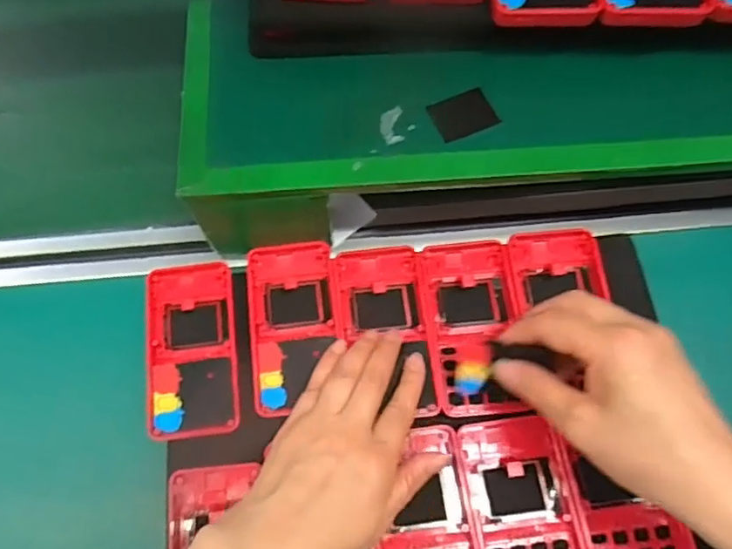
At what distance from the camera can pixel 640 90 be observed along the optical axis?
1.320 feet

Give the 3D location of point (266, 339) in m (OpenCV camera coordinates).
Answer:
(-0.071, 0.046, 0.404)

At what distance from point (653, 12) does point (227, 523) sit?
0.381m

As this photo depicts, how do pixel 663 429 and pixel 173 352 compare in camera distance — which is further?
pixel 173 352

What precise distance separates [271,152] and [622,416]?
0.248 meters

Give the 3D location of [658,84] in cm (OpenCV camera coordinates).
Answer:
(19.3, -12.6, 40.0)

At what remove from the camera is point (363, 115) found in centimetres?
37.5

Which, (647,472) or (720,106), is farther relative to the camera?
(720,106)

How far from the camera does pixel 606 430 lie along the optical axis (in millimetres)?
294

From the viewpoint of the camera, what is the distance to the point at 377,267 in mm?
433

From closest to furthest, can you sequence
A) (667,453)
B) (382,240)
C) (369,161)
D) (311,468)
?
(667,453) < (311,468) < (369,161) < (382,240)

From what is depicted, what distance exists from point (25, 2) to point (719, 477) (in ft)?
3.199

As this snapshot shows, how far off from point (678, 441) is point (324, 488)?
0.178 metres

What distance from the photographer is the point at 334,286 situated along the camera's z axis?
0.416 metres

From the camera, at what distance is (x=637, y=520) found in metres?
0.370

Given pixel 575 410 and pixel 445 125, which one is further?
pixel 445 125

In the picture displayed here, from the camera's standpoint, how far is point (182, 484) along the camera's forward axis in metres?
0.368

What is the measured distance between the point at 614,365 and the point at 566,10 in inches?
8.17

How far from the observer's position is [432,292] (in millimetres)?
425

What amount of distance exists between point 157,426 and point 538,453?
25.3 cm

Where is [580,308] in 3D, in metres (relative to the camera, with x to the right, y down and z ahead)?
(0.119, 0.019, 0.331)

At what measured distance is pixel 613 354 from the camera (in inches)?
11.79

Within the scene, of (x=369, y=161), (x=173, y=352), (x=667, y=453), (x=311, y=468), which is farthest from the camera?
(x=173, y=352)
